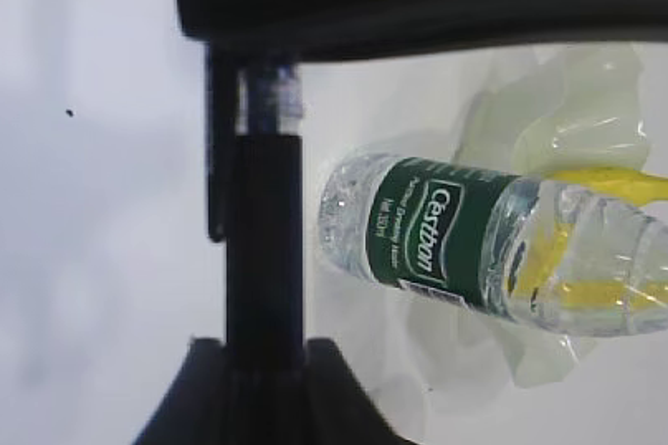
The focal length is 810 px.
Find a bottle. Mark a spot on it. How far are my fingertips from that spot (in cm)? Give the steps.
Where the fingertips would meet: pixel (258, 361), depth: about 12.1 cm
Bottle: pixel (551, 255), depth: about 31.6 cm
Ahead = object depth - fingertip depth = 31.6 - 12.1 = 19.5 cm
Right of the fingertips: about 11.2 cm
Down from the fingertips: about -0.1 cm
Distance = sqrt(ahead^2 + right^2 + down^2) = sqrt(19.5^2 + 11.2^2 + (-0.1)^2) = 22.5 cm
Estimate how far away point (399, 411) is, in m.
0.478
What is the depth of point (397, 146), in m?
0.432
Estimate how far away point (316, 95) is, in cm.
37.2
